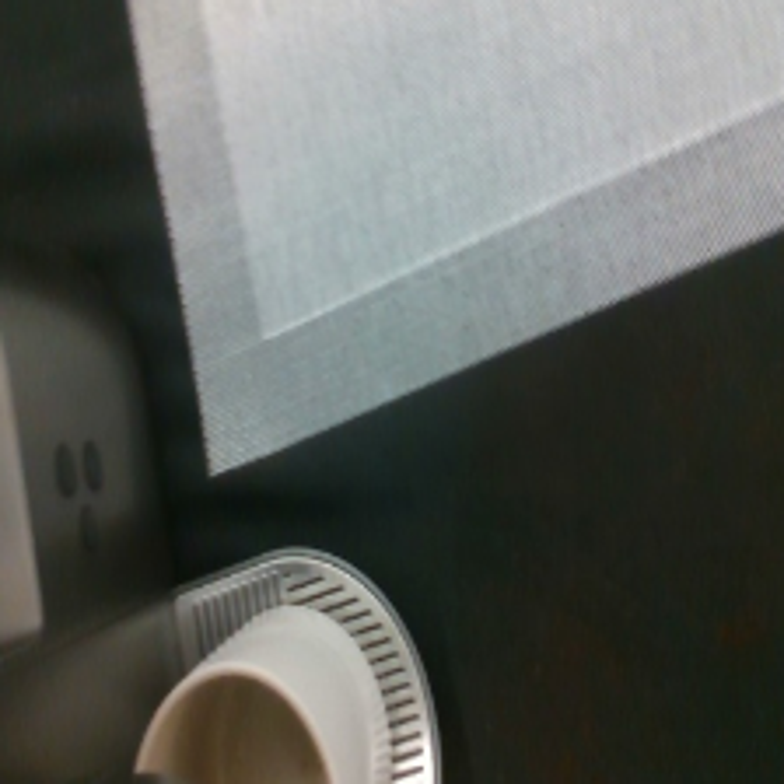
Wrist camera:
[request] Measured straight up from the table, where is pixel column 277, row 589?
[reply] Roughly 2.4 centimetres.
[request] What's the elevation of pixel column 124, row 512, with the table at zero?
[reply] Roughly 6.0 centimetres.
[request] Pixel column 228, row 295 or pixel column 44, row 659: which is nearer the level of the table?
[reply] Pixel column 228, row 295.
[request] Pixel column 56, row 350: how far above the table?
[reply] Roughly 9.4 centimetres.
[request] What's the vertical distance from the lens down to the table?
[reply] Roughly 45.5 centimetres.
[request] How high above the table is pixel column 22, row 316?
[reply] Roughly 11.4 centimetres.
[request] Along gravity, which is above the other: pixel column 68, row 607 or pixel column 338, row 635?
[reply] Pixel column 68, row 607.
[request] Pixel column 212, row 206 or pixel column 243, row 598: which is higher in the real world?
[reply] Pixel column 243, row 598.
